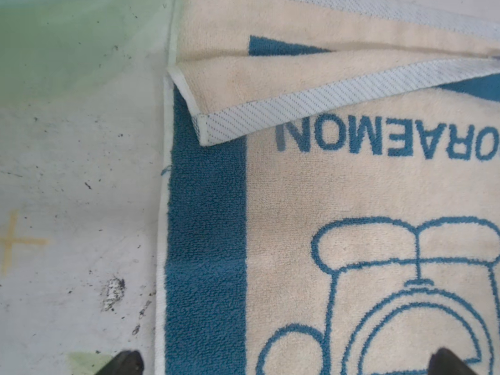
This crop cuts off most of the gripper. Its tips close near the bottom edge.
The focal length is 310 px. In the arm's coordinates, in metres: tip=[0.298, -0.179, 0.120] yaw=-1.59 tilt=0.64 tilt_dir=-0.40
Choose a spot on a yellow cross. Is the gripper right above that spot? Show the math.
Yellow cross: pixel (9, 239)
Spot straight below the gripper: (237, 302)
Error right in the picture ≈ -0.124 m
Error up in the picture ≈ 0.037 m
Picture right, in the arm's axes = (cos(yaw), sin(yaw)) = (cos(-1.59), sin(-1.59)) = (-0.019, -1.000)
Picture up, in the arm's axes = (-sin(yaw), cos(yaw)) = (1.000, -0.019)
Move = error right · picture right + error up · picture up = -0.124 · (-0.019, -1.000) + 0.037 · (1.000, -0.019) = (0.039, 0.123) m
Target = tip + move = (0.298, -0.179) + (0.039, 0.123) = (0.337, -0.056) m
Length of the move = √(0.039² + 0.123²) = 0.129 m
Lined up (within 0.02 m)? 0.129 ≥ 0.02, so no
